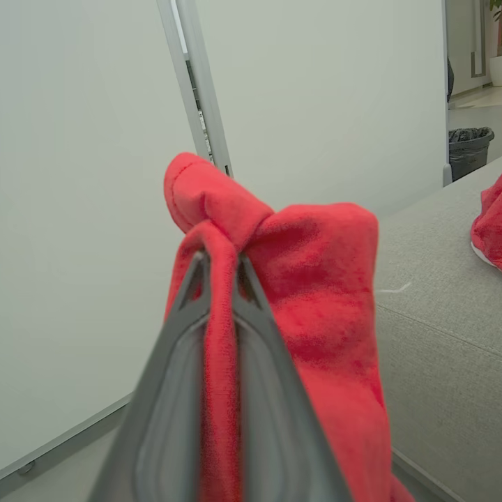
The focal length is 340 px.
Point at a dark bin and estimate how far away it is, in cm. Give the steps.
Location: (470, 149)
Edge pixels: (449, 154), (487, 153)
Apparent size = sqrt((487 - 449)^2 + (154 - 153)^2) = 38 px
Physical size ≈ 15.0 cm
Depth = focal length * physical size / apparent size = 340 * 15.0 / 38 = 134.2 cm
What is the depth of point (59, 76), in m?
0.596
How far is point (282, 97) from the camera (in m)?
0.841
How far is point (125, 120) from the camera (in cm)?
67.1
